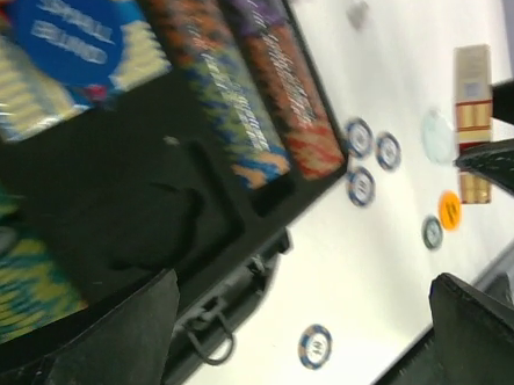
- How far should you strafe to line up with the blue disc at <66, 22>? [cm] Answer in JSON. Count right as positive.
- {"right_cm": -10.4}
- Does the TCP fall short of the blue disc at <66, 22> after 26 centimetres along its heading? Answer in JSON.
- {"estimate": false}
